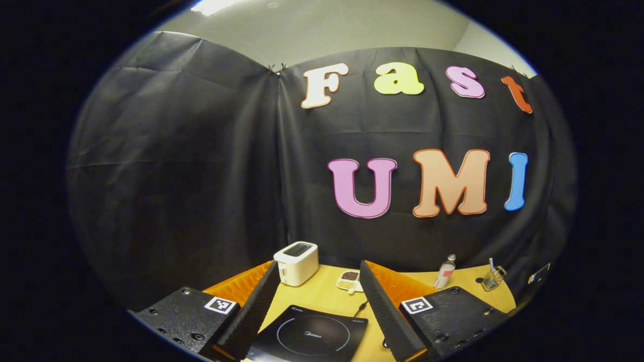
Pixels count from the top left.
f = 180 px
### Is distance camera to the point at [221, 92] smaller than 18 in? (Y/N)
N.

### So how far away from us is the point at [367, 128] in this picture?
About 30.8 in.

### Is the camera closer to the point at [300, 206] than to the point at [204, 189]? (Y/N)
N.

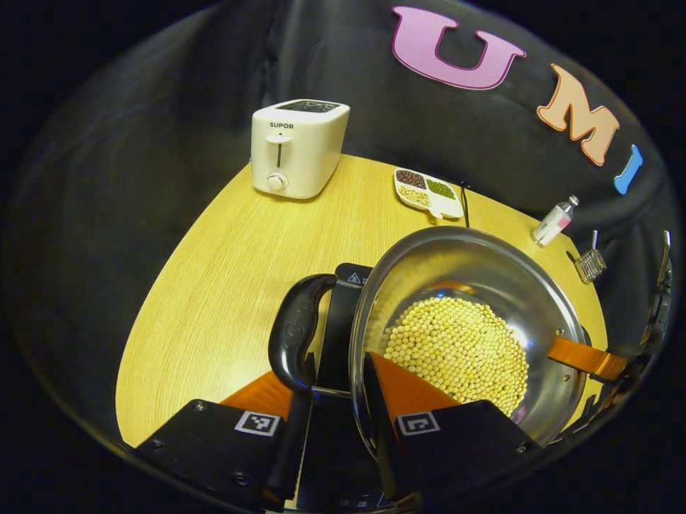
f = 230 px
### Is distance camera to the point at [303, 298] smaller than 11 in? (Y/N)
Y.

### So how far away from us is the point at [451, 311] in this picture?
About 8.1 in.

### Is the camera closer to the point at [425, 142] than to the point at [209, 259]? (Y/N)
N.

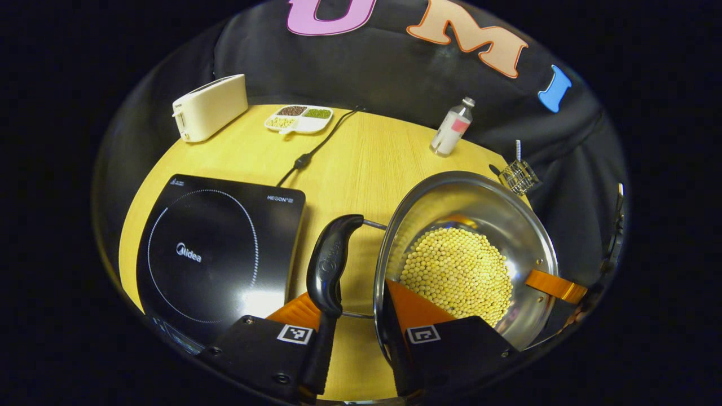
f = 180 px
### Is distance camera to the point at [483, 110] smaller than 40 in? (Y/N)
Y.

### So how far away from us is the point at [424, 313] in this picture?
About 3.2 in.

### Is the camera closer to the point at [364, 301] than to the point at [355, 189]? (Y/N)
Y.

